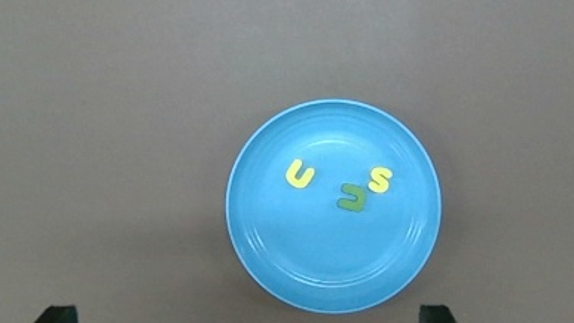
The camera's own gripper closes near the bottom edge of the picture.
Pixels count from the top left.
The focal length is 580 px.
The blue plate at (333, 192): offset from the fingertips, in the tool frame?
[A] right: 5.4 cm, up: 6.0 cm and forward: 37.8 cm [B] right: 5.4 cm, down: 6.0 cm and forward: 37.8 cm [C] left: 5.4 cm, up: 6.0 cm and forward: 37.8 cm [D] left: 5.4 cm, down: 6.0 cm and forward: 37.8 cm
[B] right: 5.4 cm, down: 6.0 cm and forward: 37.8 cm
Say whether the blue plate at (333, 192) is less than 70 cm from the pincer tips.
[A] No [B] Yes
[B] Yes
